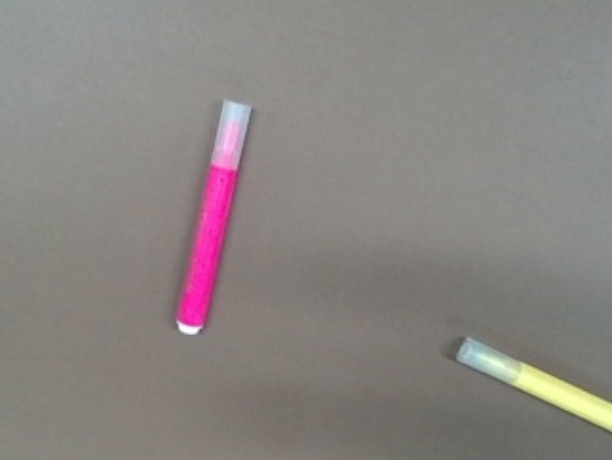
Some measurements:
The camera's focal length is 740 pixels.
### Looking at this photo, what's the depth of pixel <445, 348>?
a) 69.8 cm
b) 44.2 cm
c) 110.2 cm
b) 44.2 cm

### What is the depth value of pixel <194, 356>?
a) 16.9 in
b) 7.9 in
a) 16.9 in

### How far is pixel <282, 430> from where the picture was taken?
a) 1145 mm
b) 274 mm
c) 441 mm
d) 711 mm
c) 441 mm

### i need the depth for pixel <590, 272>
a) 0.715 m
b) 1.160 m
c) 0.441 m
c) 0.441 m

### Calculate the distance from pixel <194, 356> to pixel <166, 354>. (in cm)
1.7 cm

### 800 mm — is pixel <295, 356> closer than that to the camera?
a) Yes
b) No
a) Yes

